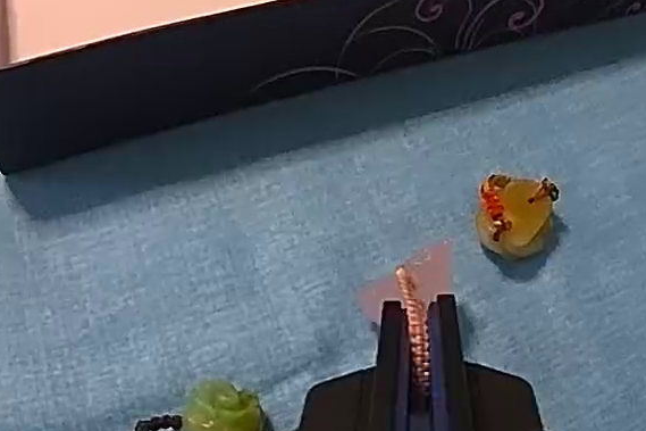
With the green rose pendant at (224, 415) as the reference, the navy box at (405, 57) lies to the right in the picture.
If the navy box at (405, 57) were picked up and set down at the yellow pendant at (519, 222), it would have traveled across the image to the right.
The way the green rose pendant at (224, 415) must go, vertically in the frame, to land at the navy box at (405, 57) is up.
Considering only the image's vertical axis, the way the navy box at (405, 57) lies from the yellow pendant at (519, 222) is up.
Pushing the navy box at (405, 57) to the green rose pendant at (224, 415) moves it, in depth from the camera, closer
